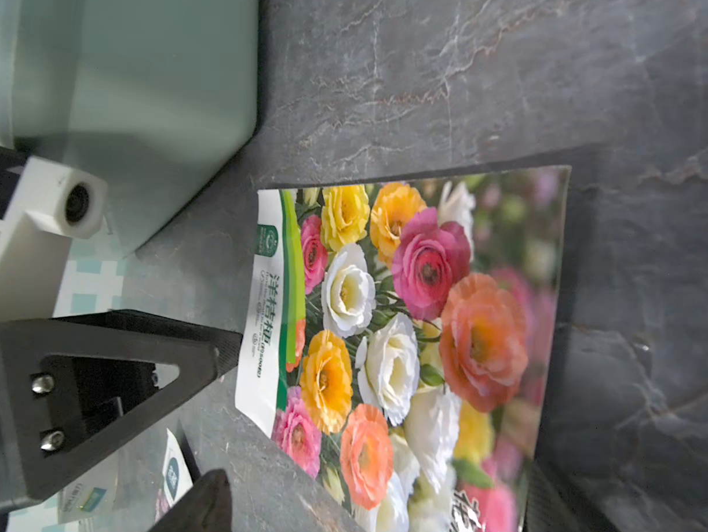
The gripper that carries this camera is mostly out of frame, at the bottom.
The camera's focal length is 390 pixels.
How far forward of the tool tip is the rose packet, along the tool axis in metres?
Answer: 0.052 m
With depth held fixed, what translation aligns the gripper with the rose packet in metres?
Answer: Right: 0.006 m, up: 0.005 m
